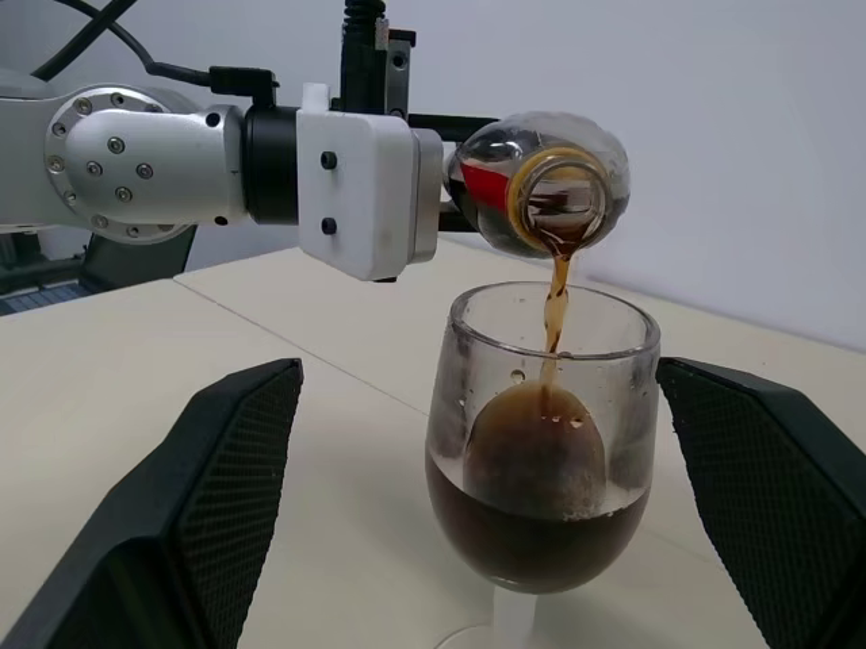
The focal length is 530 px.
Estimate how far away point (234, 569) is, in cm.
6.8
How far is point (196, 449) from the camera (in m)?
0.065
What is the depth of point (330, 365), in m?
0.461
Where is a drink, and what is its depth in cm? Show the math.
Pixel: (533, 536)
Edge pixels: (438, 516), (623, 549)
Apparent size = sqrt((623 - 438)**2 + (549 - 516)**2) = 188 px
Physical size ~ 5.8 cm
Depth = focal length * physical size / apparent size = 530 * 5.8 / 188 = 16.4 cm
